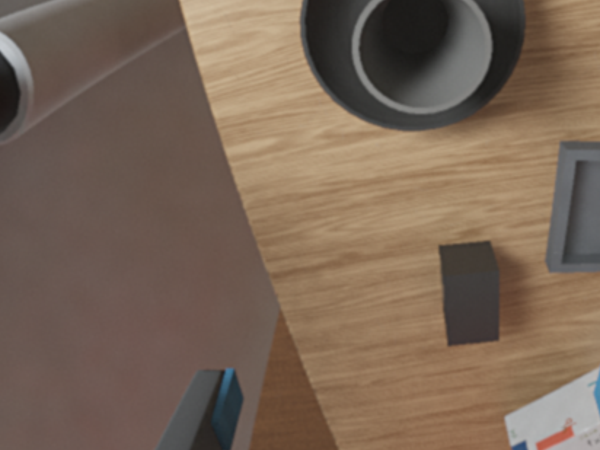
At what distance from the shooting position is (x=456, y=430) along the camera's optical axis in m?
0.518

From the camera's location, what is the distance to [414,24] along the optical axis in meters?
0.337

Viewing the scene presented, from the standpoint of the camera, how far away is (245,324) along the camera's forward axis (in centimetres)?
105.8

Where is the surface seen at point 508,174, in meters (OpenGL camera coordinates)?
(0.145, 0.037, -0.385)

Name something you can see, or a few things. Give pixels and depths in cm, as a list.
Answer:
- block [469,293]: 38.9 cm
- cup [421,47]: 34.4 cm

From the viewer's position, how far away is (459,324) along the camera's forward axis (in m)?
0.403

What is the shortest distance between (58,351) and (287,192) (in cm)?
30.4

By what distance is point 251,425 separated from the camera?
0.973m

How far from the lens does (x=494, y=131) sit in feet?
1.220

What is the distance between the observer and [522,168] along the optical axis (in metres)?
0.381

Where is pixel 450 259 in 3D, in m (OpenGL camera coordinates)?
(0.107, -0.025, -0.400)

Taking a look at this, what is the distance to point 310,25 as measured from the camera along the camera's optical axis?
13.03 inches
